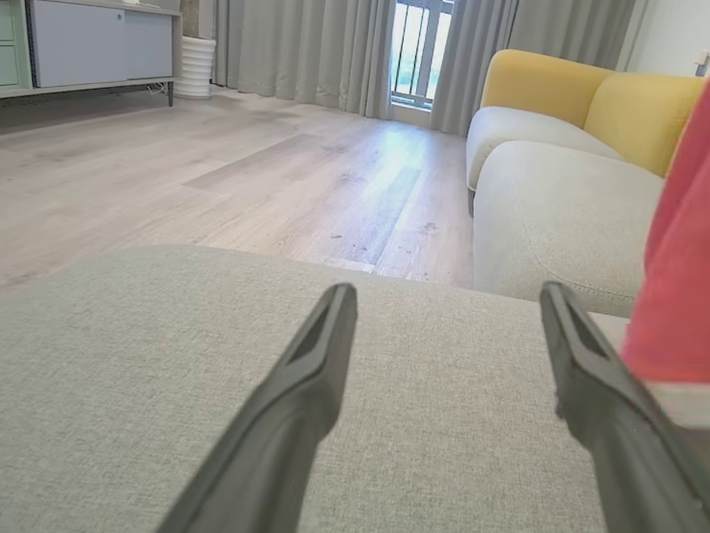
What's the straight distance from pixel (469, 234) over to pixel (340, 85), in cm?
243.0 centimeters or so.
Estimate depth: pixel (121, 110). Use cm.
It's 257.1 centimeters away.
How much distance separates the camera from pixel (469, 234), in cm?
Estimated at 163.7 centimeters.
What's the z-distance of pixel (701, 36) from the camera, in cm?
Estimated at 190.2 centimeters.
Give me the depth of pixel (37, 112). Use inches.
Roughly 90.5 inches.
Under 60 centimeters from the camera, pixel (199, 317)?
Yes.
